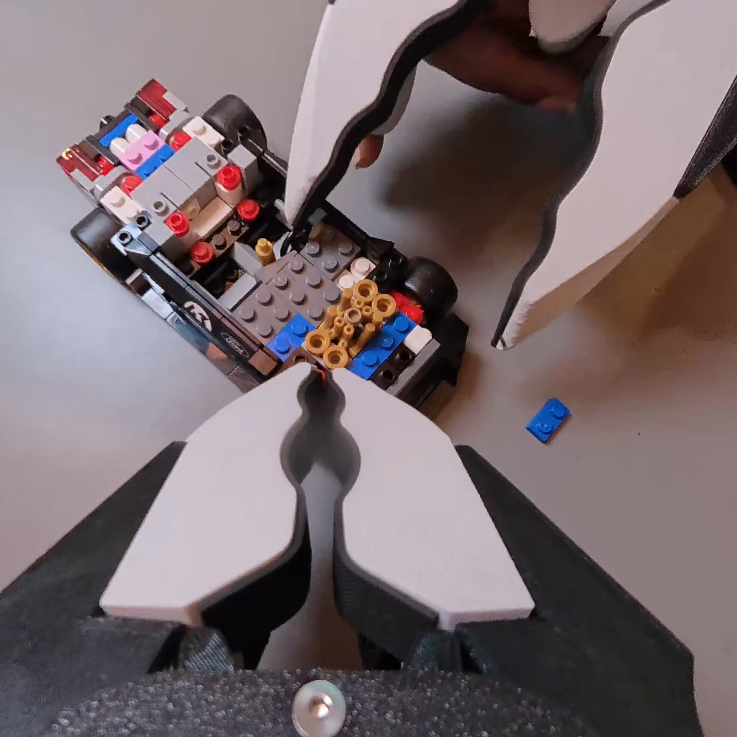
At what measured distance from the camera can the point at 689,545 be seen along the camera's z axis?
0.17 meters

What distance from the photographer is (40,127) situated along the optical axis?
0.595 feet

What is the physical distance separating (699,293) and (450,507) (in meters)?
0.18

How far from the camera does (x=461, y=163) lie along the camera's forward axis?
0.20m

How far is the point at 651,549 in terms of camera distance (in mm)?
170

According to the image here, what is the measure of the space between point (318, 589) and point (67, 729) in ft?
0.38

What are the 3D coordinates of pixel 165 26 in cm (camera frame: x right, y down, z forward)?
(-9.2, -15.0, 20.2)

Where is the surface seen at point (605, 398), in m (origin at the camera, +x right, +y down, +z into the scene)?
(0.091, 0.013, 0.184)

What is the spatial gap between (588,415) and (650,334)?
0.04m

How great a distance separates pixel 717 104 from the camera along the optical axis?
0.377 feet

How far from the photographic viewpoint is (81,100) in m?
0.19

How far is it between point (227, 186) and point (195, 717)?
154 mm

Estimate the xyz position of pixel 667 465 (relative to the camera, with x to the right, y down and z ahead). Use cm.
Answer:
(11.2, 3.8, 17.9)

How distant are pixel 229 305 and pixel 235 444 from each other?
0.07 metres

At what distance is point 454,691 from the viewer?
49 millimetres

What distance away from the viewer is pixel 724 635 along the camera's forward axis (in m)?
0.17

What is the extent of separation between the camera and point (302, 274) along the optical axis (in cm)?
15.3
